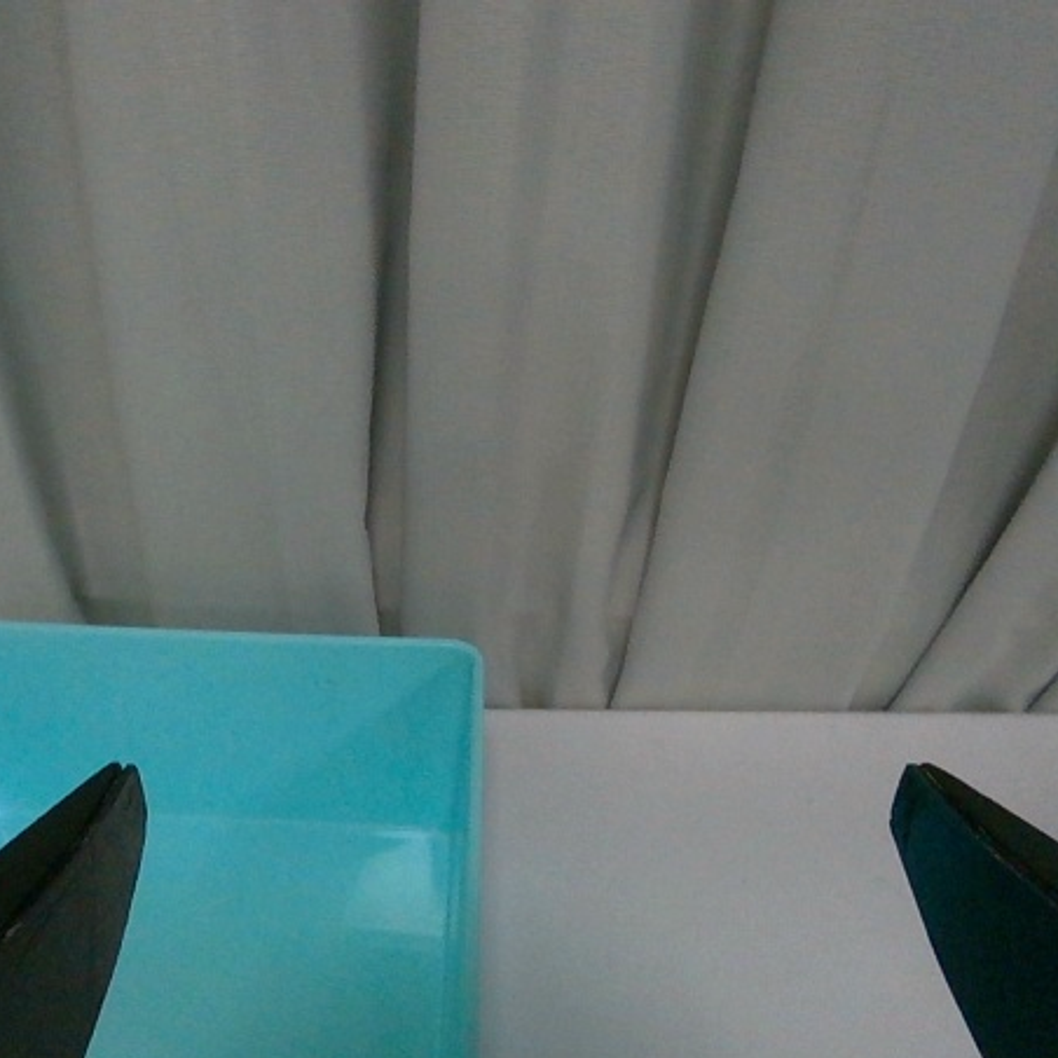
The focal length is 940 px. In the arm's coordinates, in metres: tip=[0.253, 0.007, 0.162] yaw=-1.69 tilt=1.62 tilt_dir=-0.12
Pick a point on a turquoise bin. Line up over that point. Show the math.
Turquoise bin: pixel (214, 867)
Spot straight below the gripper: below the picture
Offset right in the picture ~ -0.093 m
Offset up in the picture ~ 0.228 m
Picture right, in the arm's axes = (cos(yaw), sin(yaw)) = (cos(-1.69), sin(-1.69)) = (-0.119, -0.993)
Picture up, in the arm's axes = (-sin(yaw), cos(yaw)) = (0.993, -0.119)
Move = offset right * picture right + offset up * picture up = -0.093 * (-0.119, -0.993) + 0.228 * (0.993, -0.119) = (0.237, 0.065) m
Target = tip + move = (0.253, 0.007) + (0.237, 0.065) = (0.490, 0.072) m
Distance to move = sqrt(0.237**2 + 0.065**2) = 0.246 m
Lined up before moving (within 0.02 m)? 0.246 >= 0.02, so no
